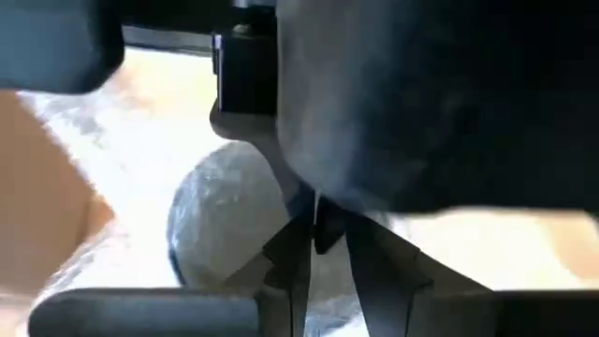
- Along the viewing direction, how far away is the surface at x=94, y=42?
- Around 6.1 cm
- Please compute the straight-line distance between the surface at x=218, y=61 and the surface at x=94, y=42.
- Around 2.7 cm
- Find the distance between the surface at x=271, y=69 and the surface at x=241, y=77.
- Around 0.8 cm
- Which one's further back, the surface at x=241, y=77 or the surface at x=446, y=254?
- The surface at x=446, y=254
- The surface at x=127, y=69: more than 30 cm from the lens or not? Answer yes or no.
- No
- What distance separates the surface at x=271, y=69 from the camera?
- Around 7.8 cm
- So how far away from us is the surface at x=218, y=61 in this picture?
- Around 7.8 cm
